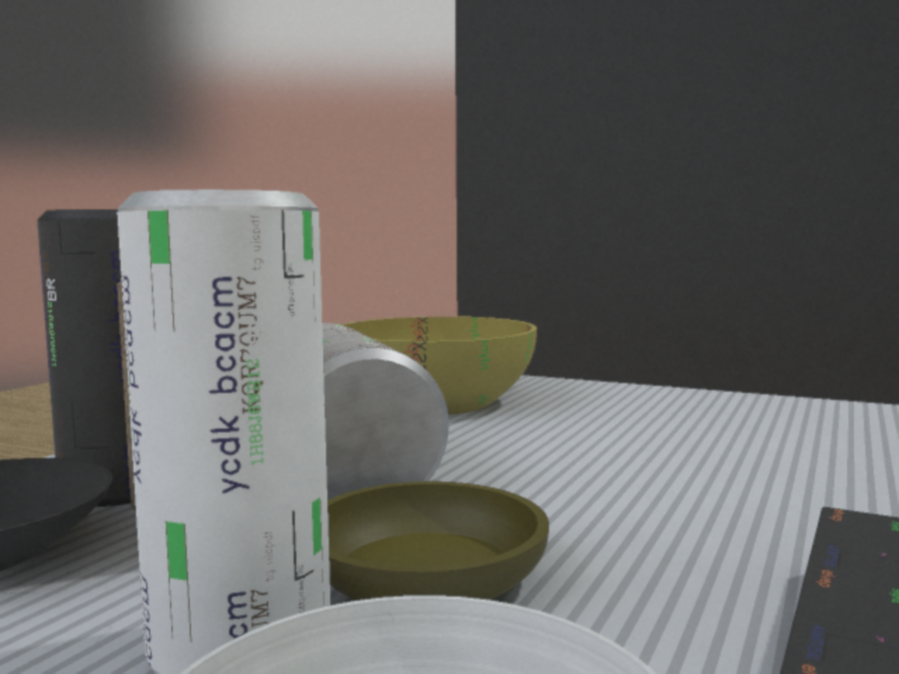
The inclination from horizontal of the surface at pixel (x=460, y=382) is 60°.
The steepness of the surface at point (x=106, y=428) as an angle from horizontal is 90°.
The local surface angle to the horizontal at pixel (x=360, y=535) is 44°.
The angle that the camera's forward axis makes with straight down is 82°.
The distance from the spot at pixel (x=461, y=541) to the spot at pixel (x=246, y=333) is 15 cm.
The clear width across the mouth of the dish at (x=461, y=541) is 8 cm.
